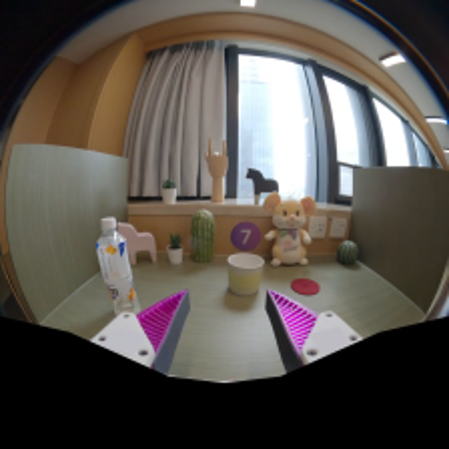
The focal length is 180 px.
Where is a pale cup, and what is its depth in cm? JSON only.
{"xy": [245, 275], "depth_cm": 40.2}
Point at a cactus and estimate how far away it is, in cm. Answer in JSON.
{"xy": [203, 237], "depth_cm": 58.7}
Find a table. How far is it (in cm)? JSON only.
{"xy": [221, 345], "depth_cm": 25.8}
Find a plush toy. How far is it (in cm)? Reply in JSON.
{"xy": [291, 231], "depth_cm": 57.9}
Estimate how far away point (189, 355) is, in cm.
22.8
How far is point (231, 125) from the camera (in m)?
1.043
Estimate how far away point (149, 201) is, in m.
0.907
